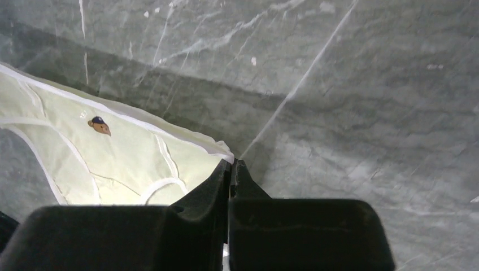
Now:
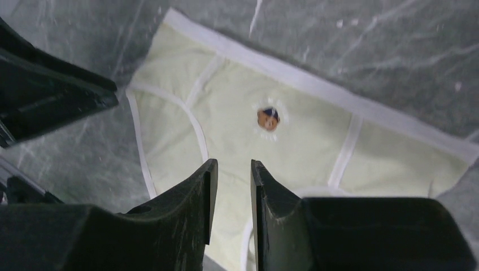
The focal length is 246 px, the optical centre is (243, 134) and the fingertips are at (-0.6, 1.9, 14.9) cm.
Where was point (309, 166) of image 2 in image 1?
[152, 162]
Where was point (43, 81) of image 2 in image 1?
out of view
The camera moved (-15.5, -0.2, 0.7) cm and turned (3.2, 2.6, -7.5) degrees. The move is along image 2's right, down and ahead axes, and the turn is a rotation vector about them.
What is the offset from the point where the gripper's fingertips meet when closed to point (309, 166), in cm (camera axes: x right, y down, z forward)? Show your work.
In image 1: (152, 162)
Lens distortion: small
Corrected for the turn = (152, 162) rotated by (-3.2, -2.6, 7.5) degrees = (135, 163)
Shift in x = 135 - 309 = -174 px
Pixels from centre = 135 - 243 = -108 px
Depth = (focal length · move right - pixels from centre · move ahead) / shift = (246 · (-15.5) - (-108) · 0.7) / (-174) = (-3813 - (-75.6)) / (-174) = -3737.4 / (-174) = 21.5 cm
Right of the camera = (x - centre x) · depth / focal length = (309 - 243) · 21.5 / 246 = 5.8 cm
Down from the camera = (y - centre y) · depth / focal length = (166 - 134) · 21.5 / 246 = 2.8 cm
Offset = (right, down, depth) - fingertips = (5.8, 2.8, 21.5) - (-0.6, 1.9, 14.9) = (6.4, 0.9, 6.6) cm
If I closed now, would that point be between the fingertips? no
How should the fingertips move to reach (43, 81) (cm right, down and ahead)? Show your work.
In image 1: out of view, so can't triangulate
Depth by eye ≈ 19.2 cm
Right of the camera ≈ -15.9 cm
Down from the camera ≈ -4.2 cm
Offset = (right, down, depth) - fingertips = (-15.9, -4.2, 19.2) - (-0.6, 1.9, 14.9) = (-15.3, -6.1, 4.3) cm
If I closed now, would that point be between the fingertips? no
